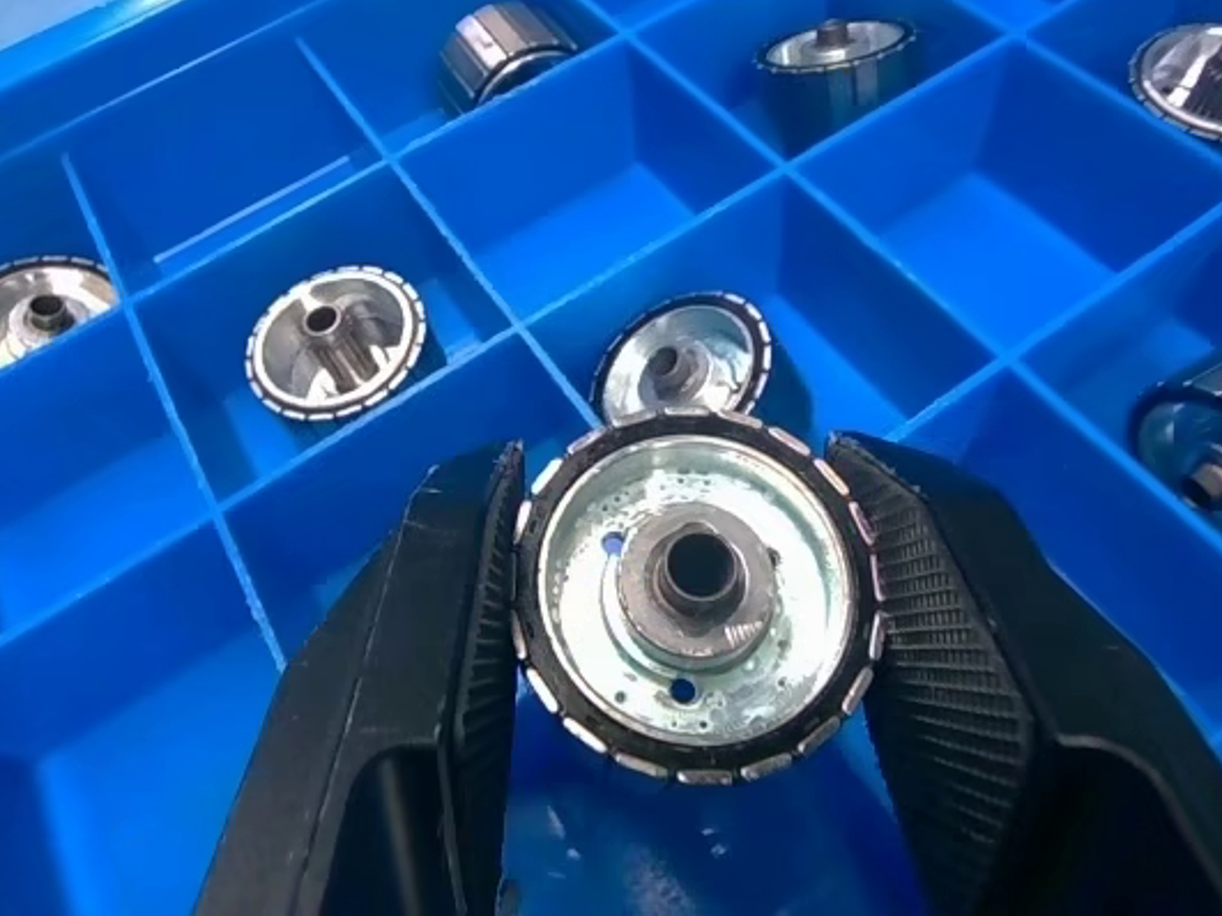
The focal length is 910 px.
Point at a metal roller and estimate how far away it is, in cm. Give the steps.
Pixel: (700, 629)
Endpoints: (699, 413), (699, 783)
Size in pixels = 783 − 413 = 370 px
Actual size ≈ 3.5 cm
Depth = focal length × actual size ÷ size in pixels = 910 × 3.5 ÷ 370 = 8.6 cm
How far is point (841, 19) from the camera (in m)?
0.20
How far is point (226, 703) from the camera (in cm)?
15.9
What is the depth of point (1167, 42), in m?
0.19
